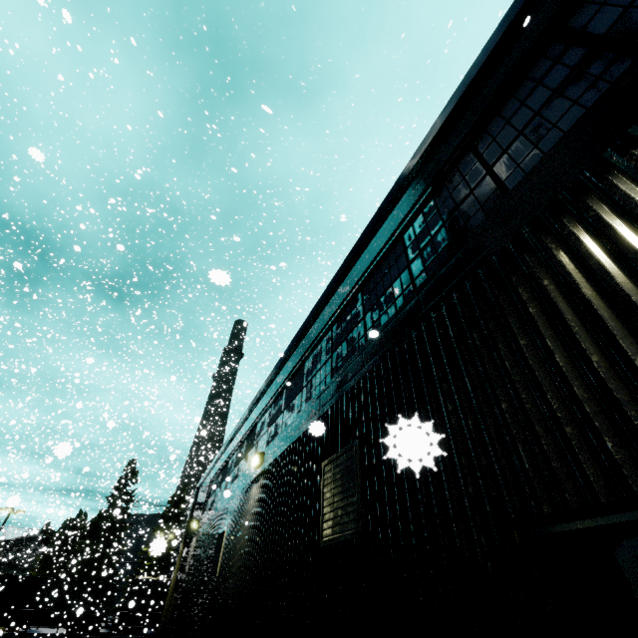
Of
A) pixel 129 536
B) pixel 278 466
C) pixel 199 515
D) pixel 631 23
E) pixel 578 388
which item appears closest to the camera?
pixel 578 388

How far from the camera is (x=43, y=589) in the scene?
31.2 m

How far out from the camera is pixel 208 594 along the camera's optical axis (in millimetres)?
8523

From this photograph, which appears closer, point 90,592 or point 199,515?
point 199,515

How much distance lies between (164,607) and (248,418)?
11132 mm

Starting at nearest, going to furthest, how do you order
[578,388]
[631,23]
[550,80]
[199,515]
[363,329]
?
[578,388] → [631,23] → [550,80] → [363,329] → [199,515]

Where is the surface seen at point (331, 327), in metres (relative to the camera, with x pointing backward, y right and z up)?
(-6.66, 0.26, -0.18)

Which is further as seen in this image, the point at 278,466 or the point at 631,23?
the point at 278,466

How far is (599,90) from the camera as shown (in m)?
2.57

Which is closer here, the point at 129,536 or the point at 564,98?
the point at 564,98

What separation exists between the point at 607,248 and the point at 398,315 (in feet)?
7.38

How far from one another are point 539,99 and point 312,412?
518 centimetres

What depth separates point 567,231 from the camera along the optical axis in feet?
7.48

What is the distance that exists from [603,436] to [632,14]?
3.27 meters

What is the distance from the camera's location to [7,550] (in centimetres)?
3719

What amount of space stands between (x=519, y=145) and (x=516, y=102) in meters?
0.66

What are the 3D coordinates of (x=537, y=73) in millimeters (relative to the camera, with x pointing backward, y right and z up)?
(-3305, 2267, 2546)

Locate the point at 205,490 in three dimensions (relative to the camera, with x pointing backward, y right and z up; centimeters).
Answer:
(-1542, -547, -831)

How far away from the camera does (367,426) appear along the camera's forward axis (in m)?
3.91

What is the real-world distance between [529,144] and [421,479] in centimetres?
333

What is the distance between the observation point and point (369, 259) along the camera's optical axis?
5.54 metres

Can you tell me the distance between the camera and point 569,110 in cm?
278

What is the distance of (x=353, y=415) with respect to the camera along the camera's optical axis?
4.32 meters
